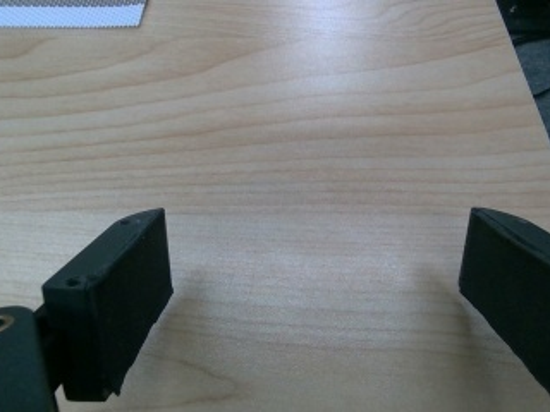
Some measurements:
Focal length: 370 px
Which has the larger distance to the camera, point (270, 184) or point (143, 376)? Tell me briefly.
=> It would be point (270, 184).
For this photo, is point (506, 40) or point (499, 181) closer to the camera? Tell me briefly.
=> Point (499, 181), I think.
How far into the scene is point (415, 198), counting from the camera? Tell me briefly.
=> That's 119 mm.
What is the depth value of point (281, 205)? Tell me briefly.
=> About 120 mm.
i need the depth for point (193, 294)
Tell me briefly.
=> Approximately 107 mm.
